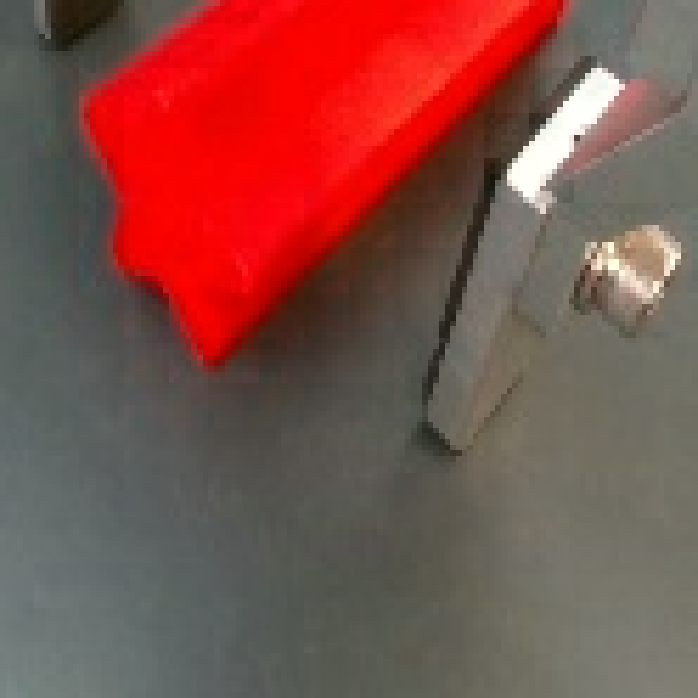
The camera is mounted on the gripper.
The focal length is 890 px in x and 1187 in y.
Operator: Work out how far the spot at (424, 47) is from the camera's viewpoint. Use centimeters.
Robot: Around 14.0 cm.
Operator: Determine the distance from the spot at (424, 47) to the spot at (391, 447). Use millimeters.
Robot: Around 47 mm.
